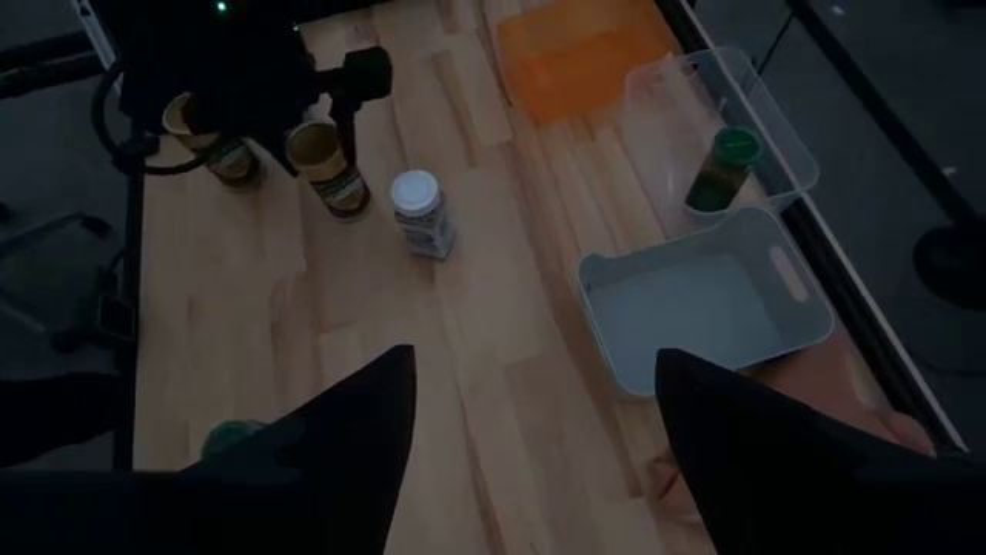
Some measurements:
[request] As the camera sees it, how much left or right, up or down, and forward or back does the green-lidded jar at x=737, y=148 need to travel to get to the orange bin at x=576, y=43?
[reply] Left by 4.5 inches, then up by 7.8 inches, then forward by 8.4 inches
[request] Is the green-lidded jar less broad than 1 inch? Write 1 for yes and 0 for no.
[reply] 0
